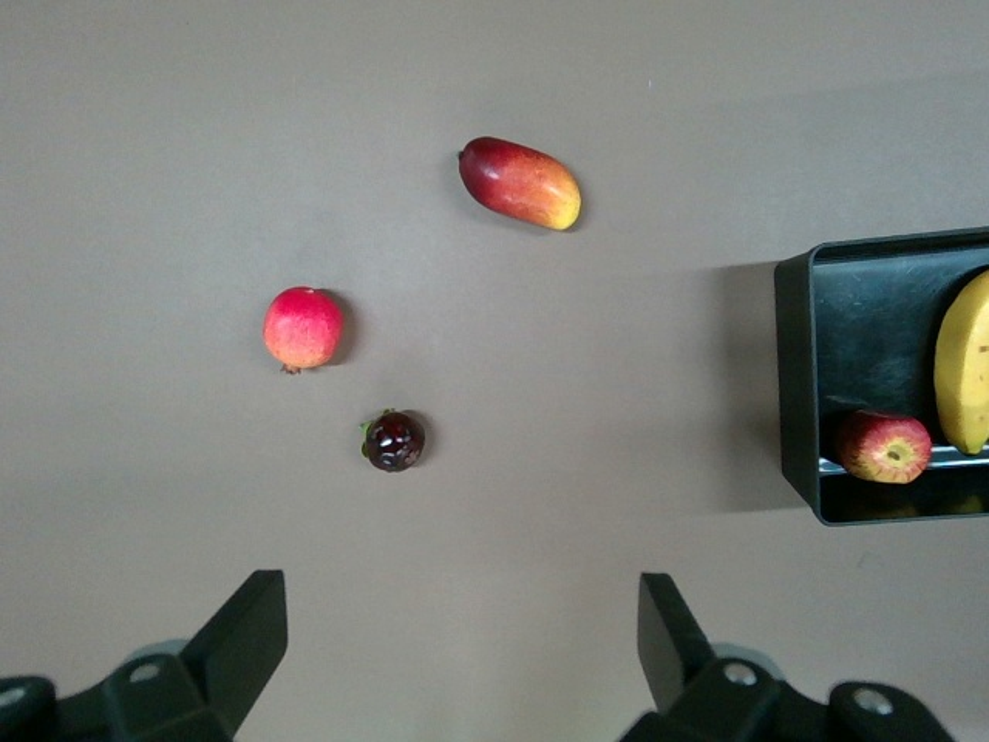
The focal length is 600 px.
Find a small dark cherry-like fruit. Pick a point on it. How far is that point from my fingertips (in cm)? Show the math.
Where the fingertips would meet: at (461, 604), depth ~ 16.4 cm
Small dark cherry-like fruit: at (393, 436), depth ~ 58.9 cm
Forward = object depth - fingertip depth = 58.9 - 16.4 = 42.5 cm
Right of the fingertips ~ -9.4 cm
Down from the fingertips ~ -0.4 cm
Distance = sqrt(forward**2 + right**2 + down**2) = sqrt(42.5**2 + (-9.4)**2 + (-0.4)**2) = 43.5 cm
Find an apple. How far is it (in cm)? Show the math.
Pixel: (884, 447)
Edge pixels: (876, 482), (888, 413)
Span in the image = sqrt((888 - 876)**2 + (482 - 413)**2) = 70 px
True span ~ 6.3 cm
Distance from the camera = focal length * true span / span in the image = 600 * 6.3 / 70 = 54.0 cm
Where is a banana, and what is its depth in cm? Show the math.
Pixel: (963, 336)
Edge pixels: (961, 292), (961, 450)
Span in the image = 450 - 292 = 158 px
True span ~ 14.8 cm
Distance from the camera = focal length * true span / span in the image = 600 * 14.8 / 158 = 56.2 cm
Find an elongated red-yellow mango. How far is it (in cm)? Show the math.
Pixel: (513, 178)
Edge pixels: (460, 162), (580, 202)
Span in the image = sqrt((580 - 460)**2 + (202 - 162)**2) = 126 px
True span ~ 11.7 cm
Distance from the camera = focal length * true span / span in the image = 600 * 11.7 / 126 = 55.7 cm
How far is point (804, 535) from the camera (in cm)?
62.0
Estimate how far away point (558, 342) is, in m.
0.612
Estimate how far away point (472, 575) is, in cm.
65.6
